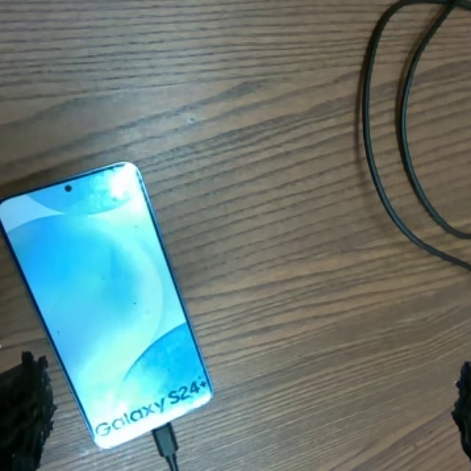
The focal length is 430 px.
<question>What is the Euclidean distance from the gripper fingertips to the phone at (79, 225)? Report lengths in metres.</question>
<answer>Around 0.166 metres.</answer>
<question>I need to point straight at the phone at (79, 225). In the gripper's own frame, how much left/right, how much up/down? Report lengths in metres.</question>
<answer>Left: 0.094 metres; down: 0.023 metres.</answer>
